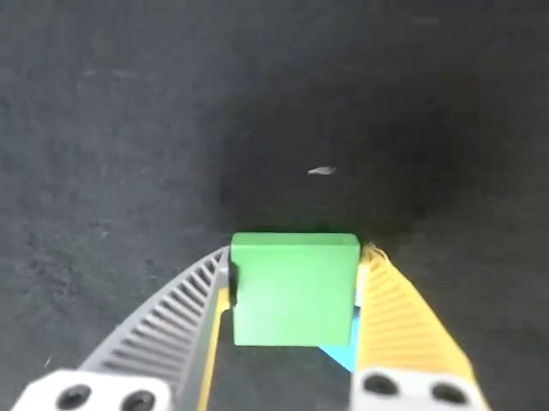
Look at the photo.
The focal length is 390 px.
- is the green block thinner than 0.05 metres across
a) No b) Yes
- b
